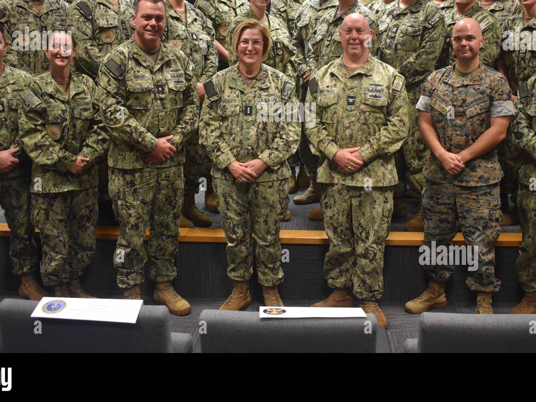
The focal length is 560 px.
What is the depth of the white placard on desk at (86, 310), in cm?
166.3
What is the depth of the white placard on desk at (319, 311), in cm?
165.2
